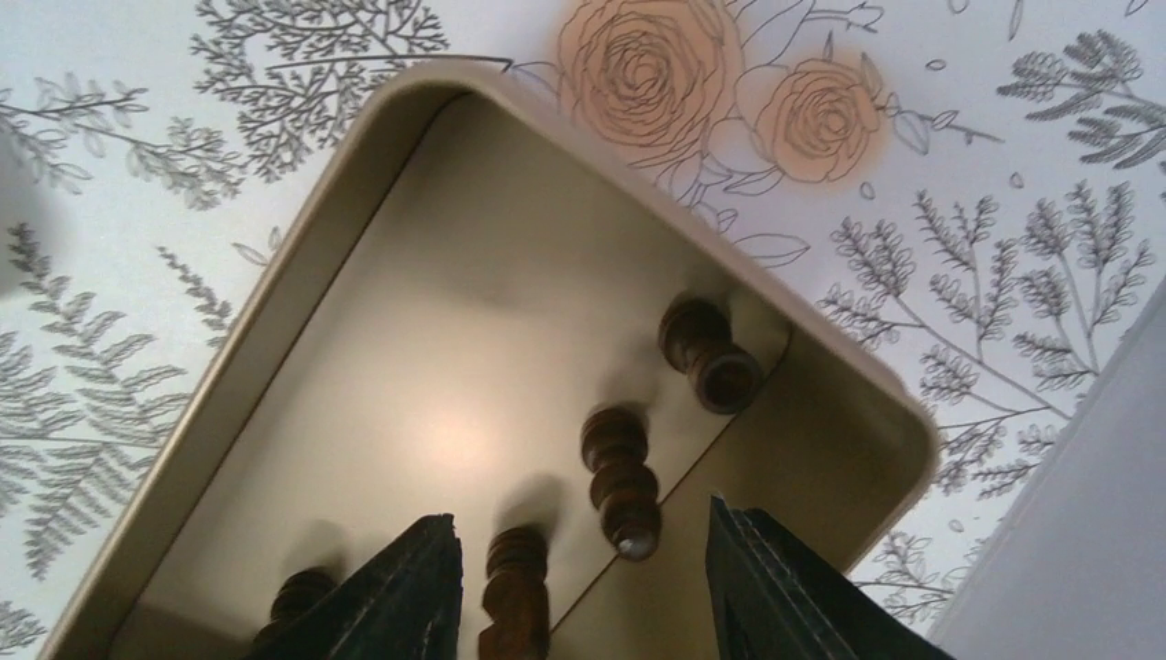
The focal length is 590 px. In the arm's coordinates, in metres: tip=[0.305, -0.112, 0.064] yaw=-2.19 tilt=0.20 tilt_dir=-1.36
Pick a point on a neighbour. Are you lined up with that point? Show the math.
Neighbour: pixel (619, 481)
Where the gripper would land: (570, 409)
Gap right in the picture ≈ 0.009 m
Gap up in the picture ≈ -0.007 m
Picture right, in the arm's axes = (cos(yaw), sin(yaw)) = (cos(-2.19), sin(-2.19)) = (-0.580, -0.814)
Picture up, in the arm's axes = (-sin(yaw), cos(yaw)) = (0.814, -0.580)
Move = gap right × picture right + gap up × picture up = 0.009 × (-0.580, -0.814) + (-0.007) × (0.814, -0.580) = (-0.011, -0.003) m
Goal = tip + move = (0.305, -0.112) + (-0.011, -0.003) = (0.294, -0.115) m
Length of the move = √((-0.011)² + (-0.003)²) = 0.011 m
Lined up (within 0.02 m)? 0.011 < 0.02, so yes
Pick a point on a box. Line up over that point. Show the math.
Box: pixel (454, 330)
Where the gripper would land: (570, 409)
Gap right in the picture ≈ -0.026 m
Gap up in the picture ≈ 0.021 m
Picture right, in the arm's axes = (cos(yaw), sin(yaw)) = (cos(-2.19), sin(-2.19)) = (-0.580, -0.814)
Picture up, in the arm's axes = (-sin(yaw), cos(yaw)) = (0.814, -0.580)
Move = gap right × picture right + gap up × picture up = -0.026 × (-0.580, -0.814) + 0.021 × (0.814, -0.580) = (0.032, 0.009) m
Goal = tip + move = (0.305, -0.112) + (0.032, 0.009) = (0.337, -0.103) m
Length of the move = √(0.032² + 0.009²) = 0.033 m
Lined up already (within 0.02 m)? 0.033 ≥ 0.02, so no
